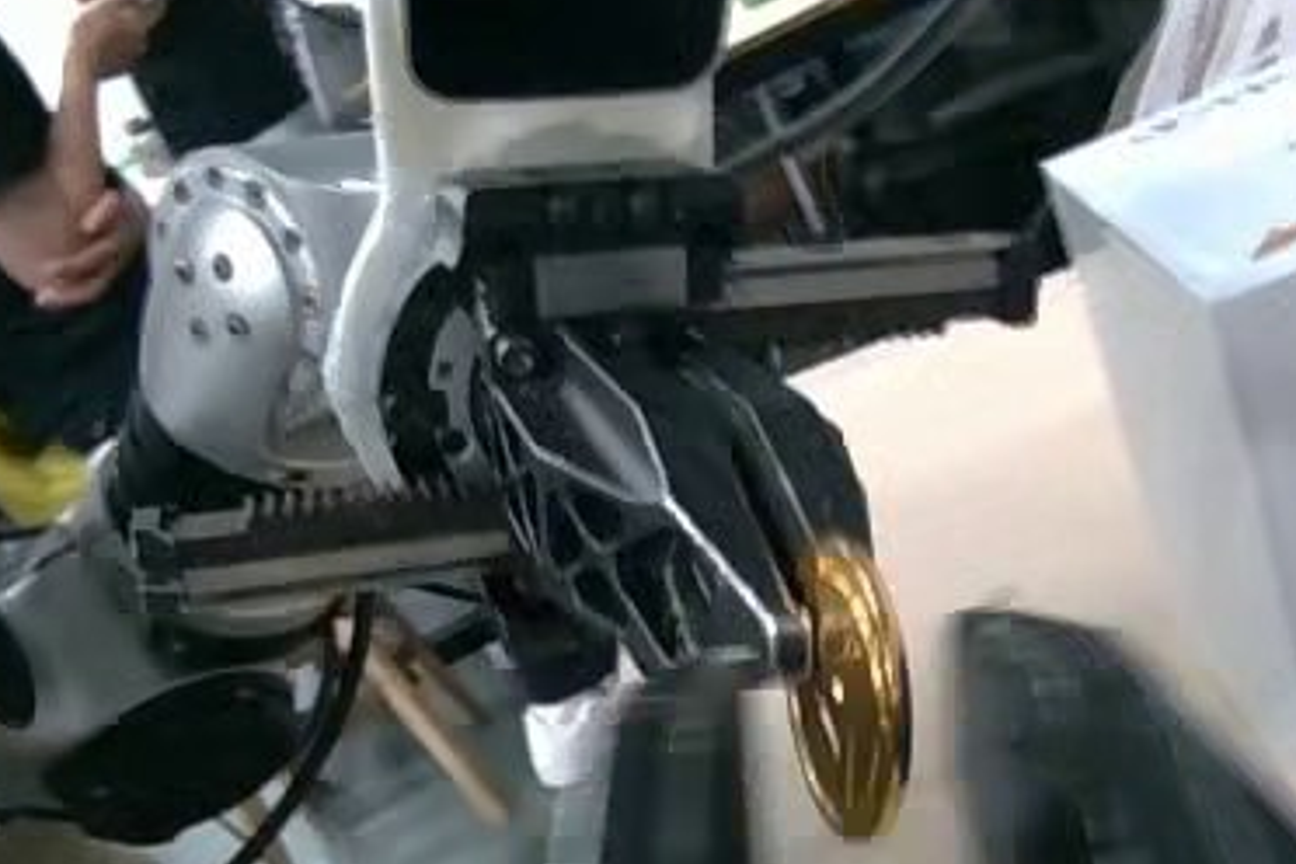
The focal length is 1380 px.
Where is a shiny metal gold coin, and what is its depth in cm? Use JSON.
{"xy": [851, 702], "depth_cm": 10.6}
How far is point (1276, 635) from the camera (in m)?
0.291
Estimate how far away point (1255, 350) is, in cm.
25.4
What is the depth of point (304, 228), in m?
0.271
